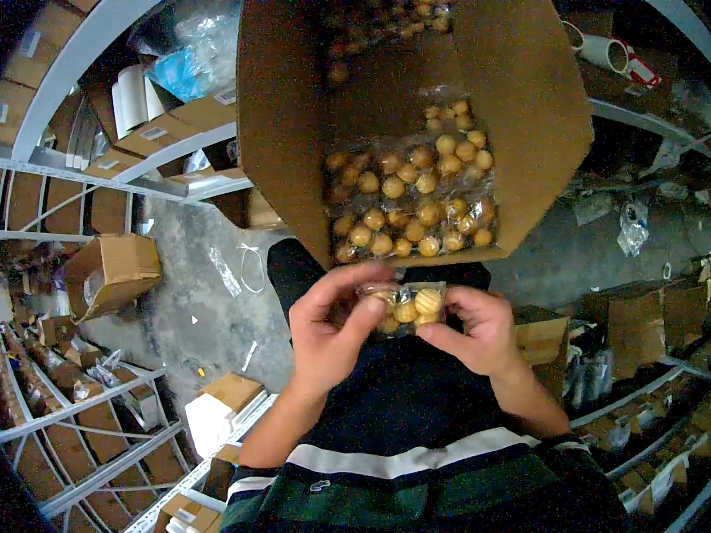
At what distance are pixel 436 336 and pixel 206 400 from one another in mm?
1022

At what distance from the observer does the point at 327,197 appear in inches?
11.70

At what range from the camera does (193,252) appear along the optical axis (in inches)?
45.02

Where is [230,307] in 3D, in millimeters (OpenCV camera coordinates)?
(-561, 182, 1124)

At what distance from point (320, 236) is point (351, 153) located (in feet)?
0.330

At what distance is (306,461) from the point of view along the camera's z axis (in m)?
0.248

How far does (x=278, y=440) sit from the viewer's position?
27.0cm

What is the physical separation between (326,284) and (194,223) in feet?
4.012

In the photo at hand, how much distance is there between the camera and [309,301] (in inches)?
8.69

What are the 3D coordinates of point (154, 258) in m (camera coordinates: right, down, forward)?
(-1.075, -0.034, 1.166)

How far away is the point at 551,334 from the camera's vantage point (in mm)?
701

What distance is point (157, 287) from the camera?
3.713 ft

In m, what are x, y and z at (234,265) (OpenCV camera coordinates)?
(-0.544, -0.003, 1.145)

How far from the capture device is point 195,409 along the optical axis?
2.736ft

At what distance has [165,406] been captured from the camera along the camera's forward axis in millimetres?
1169
